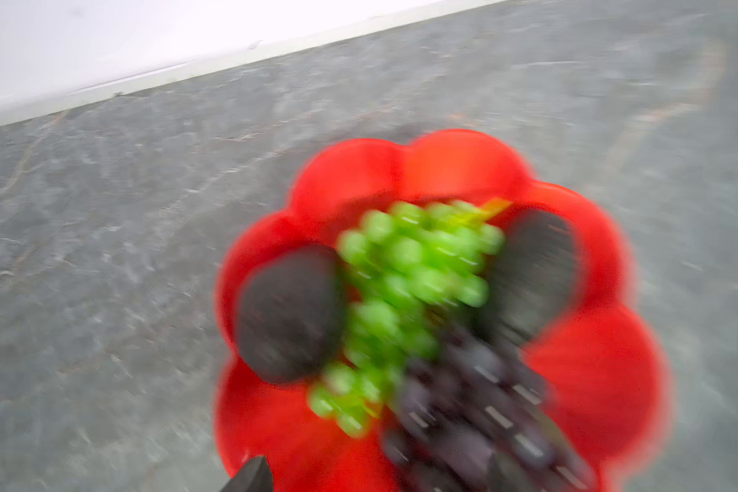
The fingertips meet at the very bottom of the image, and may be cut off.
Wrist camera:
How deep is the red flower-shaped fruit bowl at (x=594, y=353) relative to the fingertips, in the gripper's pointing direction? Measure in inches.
3.5 inches
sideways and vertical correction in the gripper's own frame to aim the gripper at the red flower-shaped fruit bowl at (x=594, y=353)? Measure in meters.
0.128 meters right; 0.029 meters down
